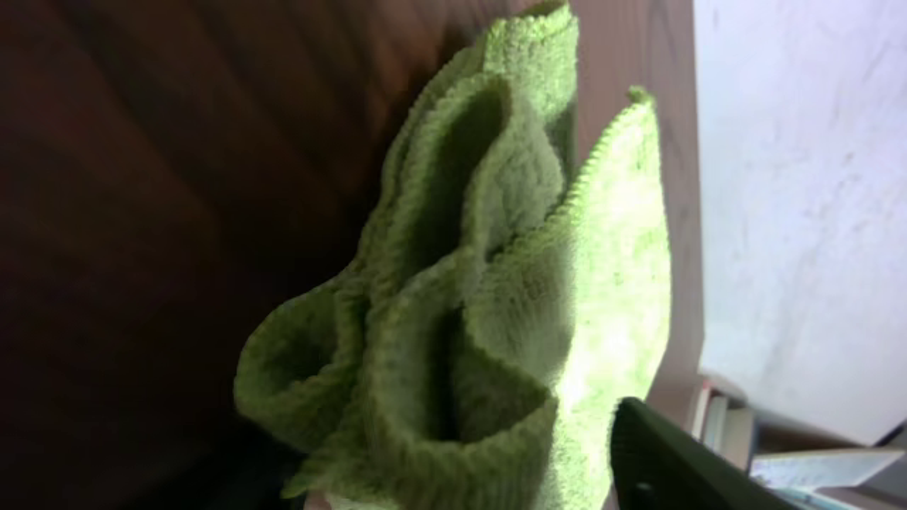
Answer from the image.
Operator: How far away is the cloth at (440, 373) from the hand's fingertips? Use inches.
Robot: 0.9 in
